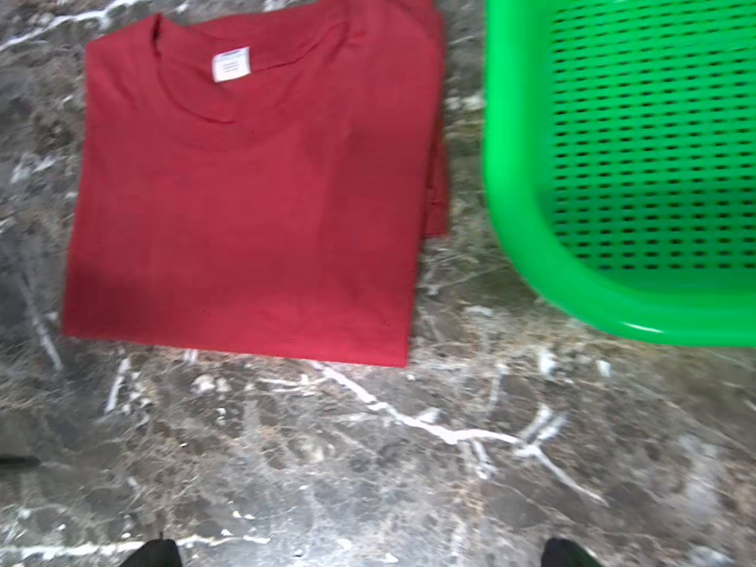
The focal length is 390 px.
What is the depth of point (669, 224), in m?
0.223
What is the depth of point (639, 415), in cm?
21.9
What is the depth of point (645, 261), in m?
0.225
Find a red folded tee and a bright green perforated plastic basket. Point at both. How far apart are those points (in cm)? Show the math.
Red folded tee: pixel (247, 213), depth ~ 28.1 cm
Bright green perforated plastic basket: pixel (589, 298), depth ~ 14.4 cm
Gap in the image plane ~ 17.5 cm
Depth gap = 28.1 - 14.4 = 13.7 cm
Straight-line distance = sqrt(gap in the image plane**2 + depth gap**2) = sqrt(17.5**2 + 13.7**2) = 22.2 cm
